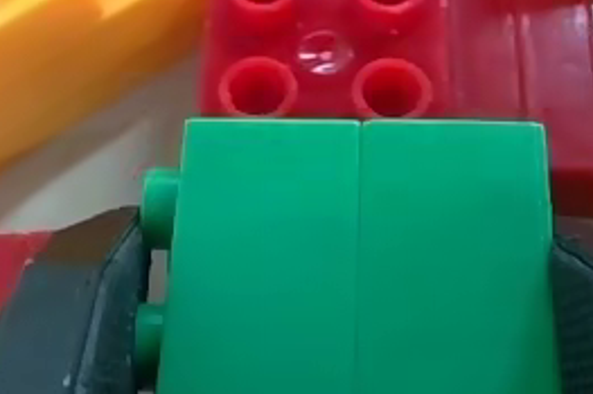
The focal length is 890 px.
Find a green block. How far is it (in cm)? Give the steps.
Pixel: (346, 266)
Opposite edges: (169, 273), (548, 277)
Size in the image = sqrt((548 - 169)^2 + (277 - 273)^2) = 379 px
Real size ≈ 3.9 cm
Depth = focal length * real size / size in the image = 890 * 3.9 / 379 = 9.2 cm
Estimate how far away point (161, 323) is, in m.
0.093
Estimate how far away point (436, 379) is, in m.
0.086
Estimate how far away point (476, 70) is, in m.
0.113
